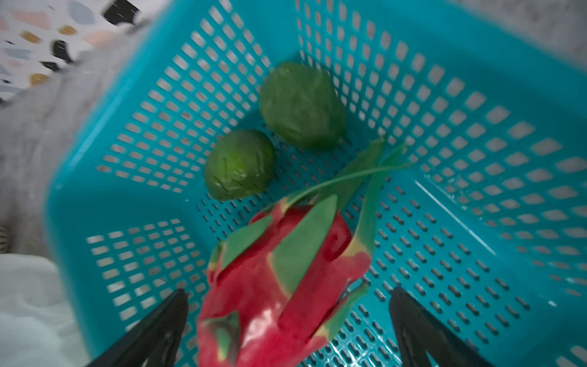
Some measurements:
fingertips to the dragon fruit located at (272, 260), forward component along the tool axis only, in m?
0.017

